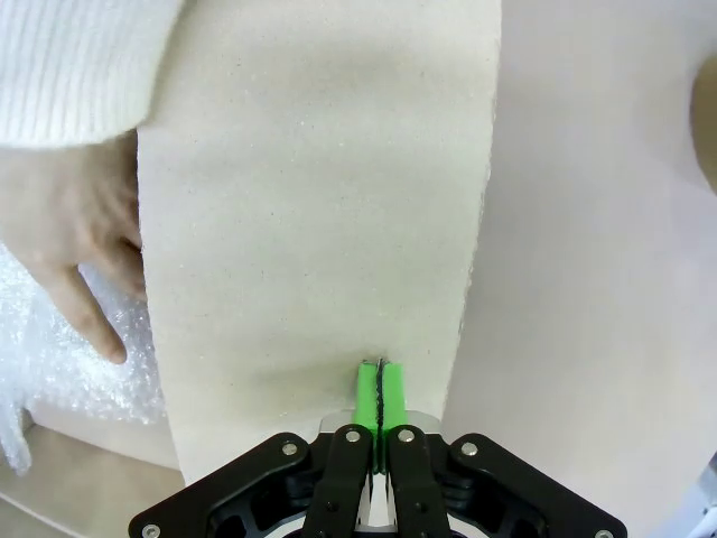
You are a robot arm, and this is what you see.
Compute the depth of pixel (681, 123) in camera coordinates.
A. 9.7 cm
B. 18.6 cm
B

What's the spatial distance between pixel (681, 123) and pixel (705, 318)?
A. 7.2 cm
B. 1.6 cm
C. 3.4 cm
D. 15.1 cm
D

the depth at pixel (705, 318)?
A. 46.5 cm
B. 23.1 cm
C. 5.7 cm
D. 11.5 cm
B

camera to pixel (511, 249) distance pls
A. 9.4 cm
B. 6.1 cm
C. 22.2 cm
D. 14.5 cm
C

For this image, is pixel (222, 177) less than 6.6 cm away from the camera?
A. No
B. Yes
A

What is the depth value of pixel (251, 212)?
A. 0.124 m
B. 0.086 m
A

